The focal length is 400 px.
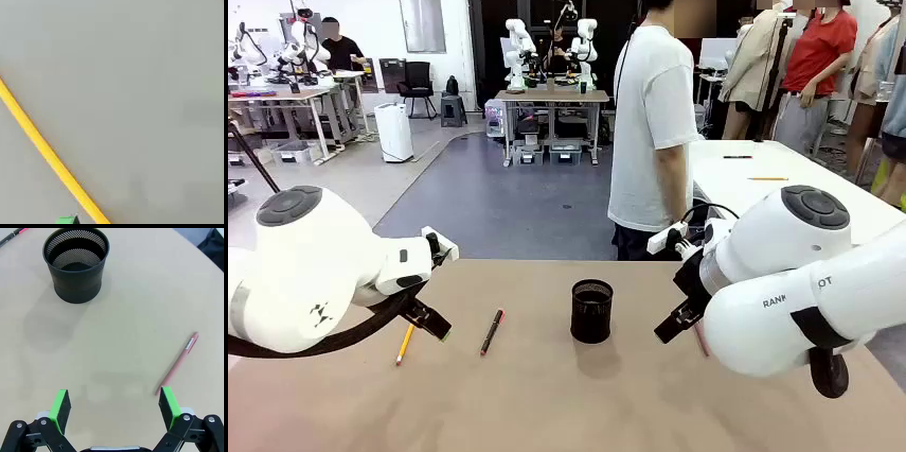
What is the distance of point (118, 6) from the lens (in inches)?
10.66

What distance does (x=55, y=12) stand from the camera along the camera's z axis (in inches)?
11.31

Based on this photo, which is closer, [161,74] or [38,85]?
[161,74]

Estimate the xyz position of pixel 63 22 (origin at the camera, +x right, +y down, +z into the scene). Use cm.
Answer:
(-3.6, -6.4, 28.4)

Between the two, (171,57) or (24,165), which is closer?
(171,57)

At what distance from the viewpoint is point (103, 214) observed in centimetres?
25.9

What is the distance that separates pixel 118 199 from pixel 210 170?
0.208 feet

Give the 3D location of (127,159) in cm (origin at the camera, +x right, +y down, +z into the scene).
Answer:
(1.0, 3.1, 26.1)

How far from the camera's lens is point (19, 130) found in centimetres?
29.0

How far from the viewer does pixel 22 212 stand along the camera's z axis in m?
0.285

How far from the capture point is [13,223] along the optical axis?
0.941 ft

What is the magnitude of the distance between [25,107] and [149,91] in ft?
0.306

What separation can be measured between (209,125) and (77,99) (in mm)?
91

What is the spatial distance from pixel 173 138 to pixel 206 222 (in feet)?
0.188

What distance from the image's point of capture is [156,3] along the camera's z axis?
0.859 ft

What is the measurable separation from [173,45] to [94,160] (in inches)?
3.64

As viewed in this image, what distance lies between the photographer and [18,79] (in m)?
0.293

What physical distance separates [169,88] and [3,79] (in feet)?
0.419

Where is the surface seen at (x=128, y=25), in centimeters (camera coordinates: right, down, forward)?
(1.0, -5.8, 26.7)

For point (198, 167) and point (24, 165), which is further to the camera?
point (24, 165)

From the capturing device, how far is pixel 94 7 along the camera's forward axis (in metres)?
0.277
